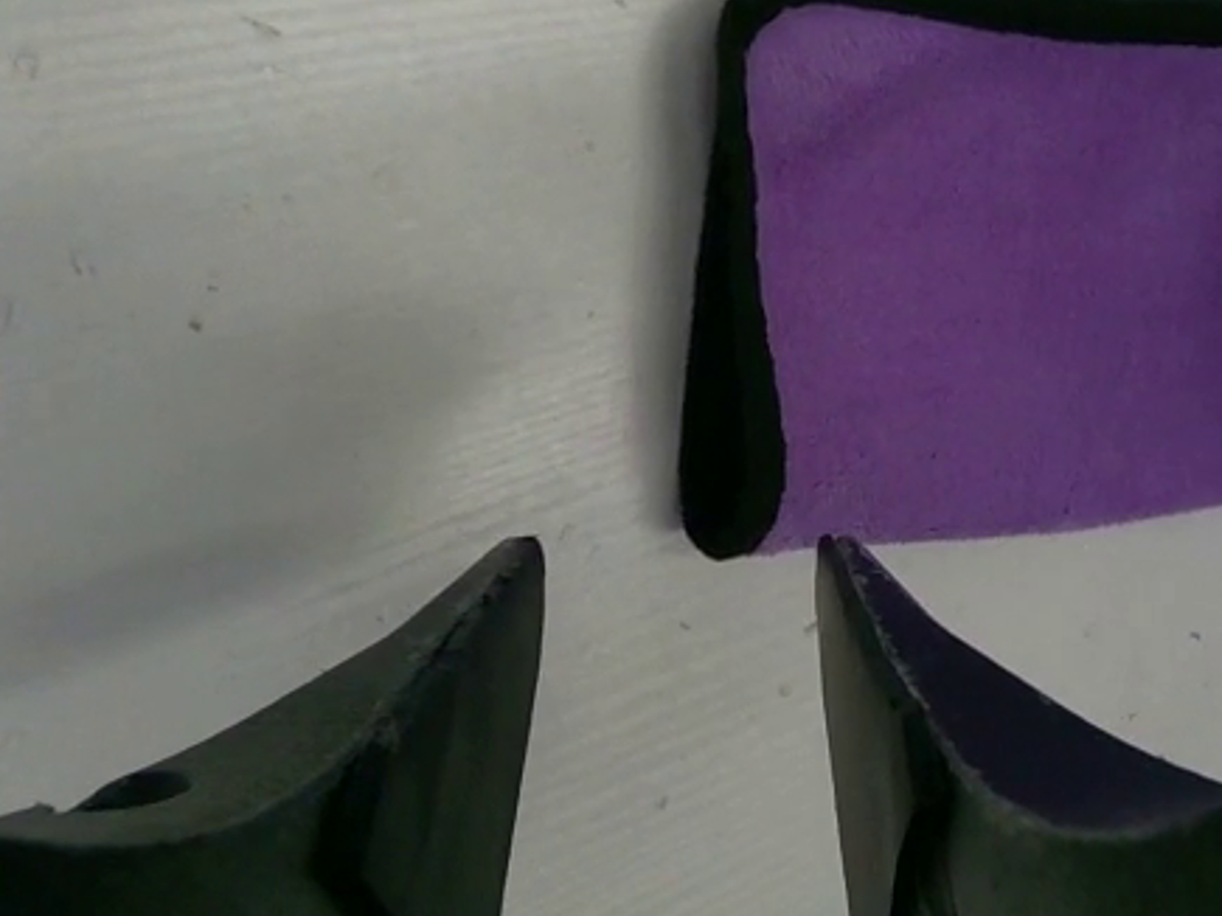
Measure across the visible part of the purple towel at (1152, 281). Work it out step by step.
Actual size: about 13.2 cm
Edges: (1149, 2), (1156, 513)
Apparent size = sqrt((1156 - 1149)^2 + (513 - 2)^2) = 511 px
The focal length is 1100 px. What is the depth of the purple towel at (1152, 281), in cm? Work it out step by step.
Depth = focal length * actual size / apparent size = 1100 * 13.2 / 511 = 28.4 cm
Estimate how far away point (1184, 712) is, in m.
0.328
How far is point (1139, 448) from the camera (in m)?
0.285
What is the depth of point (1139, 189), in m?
0.272
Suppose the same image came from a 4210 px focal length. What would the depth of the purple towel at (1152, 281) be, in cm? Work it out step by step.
Depth = focal length * actual size / apparent size = 4210 * 13.2 / 511 = 108.8 cm
